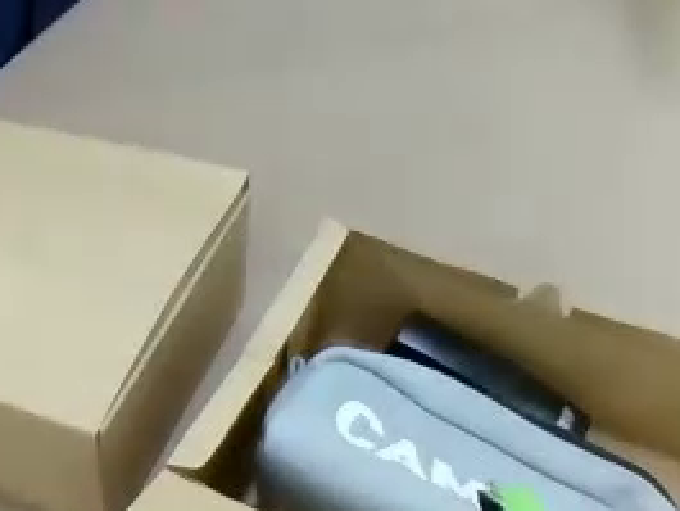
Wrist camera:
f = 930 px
> Am I right that the point at (x=447, y=199) is closer to the camera than the point at (x=101, y=214), or not? Return a boolean.
False
> Depth to the point at (x=506, y=109), please. [inches]
31.2 in
> the point at (x=368, y=445) further than 40 in from cam
Return a boolean.
False
> Work out how far the point at (x=576, y=219) is from the camera's viewpoint. [inches]
27.4 in
